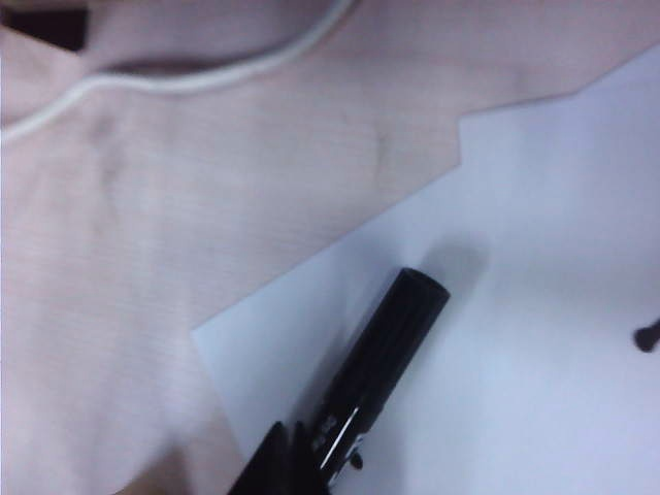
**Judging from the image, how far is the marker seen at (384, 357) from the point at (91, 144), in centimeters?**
14.7

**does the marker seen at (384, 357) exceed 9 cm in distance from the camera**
Yes.

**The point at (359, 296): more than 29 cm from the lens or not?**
No.

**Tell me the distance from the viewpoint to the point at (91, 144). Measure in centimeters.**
19.1

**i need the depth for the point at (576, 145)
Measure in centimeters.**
11.9

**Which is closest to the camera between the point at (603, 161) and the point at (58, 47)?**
point at (603, 161)

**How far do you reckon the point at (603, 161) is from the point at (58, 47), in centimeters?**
19.8

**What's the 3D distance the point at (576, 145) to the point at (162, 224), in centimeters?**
13.9

